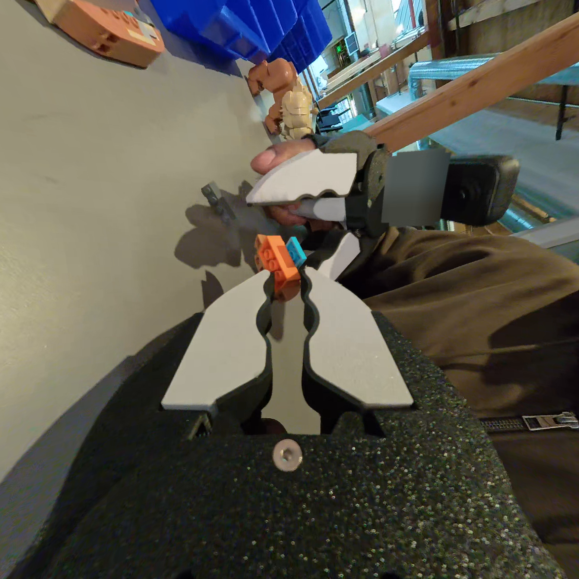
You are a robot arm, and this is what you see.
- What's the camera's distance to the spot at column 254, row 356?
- 3.0 in
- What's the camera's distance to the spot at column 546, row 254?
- 11.7 in
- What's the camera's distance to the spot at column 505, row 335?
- 9.6 in
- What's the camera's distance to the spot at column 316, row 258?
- 7.1 in
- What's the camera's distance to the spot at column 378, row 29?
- 188.2 in
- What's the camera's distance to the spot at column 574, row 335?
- 9.1 in
